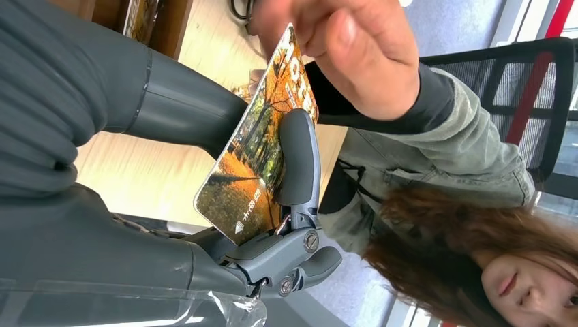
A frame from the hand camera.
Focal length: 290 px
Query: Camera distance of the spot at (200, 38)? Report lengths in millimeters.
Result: 349 millimeters
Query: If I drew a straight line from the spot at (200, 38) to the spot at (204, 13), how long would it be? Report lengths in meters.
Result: 0.029 meters
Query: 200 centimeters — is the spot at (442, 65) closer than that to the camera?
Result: yes
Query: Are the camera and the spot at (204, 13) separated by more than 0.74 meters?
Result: no
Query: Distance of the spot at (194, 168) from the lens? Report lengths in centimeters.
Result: 37.9 centimeters
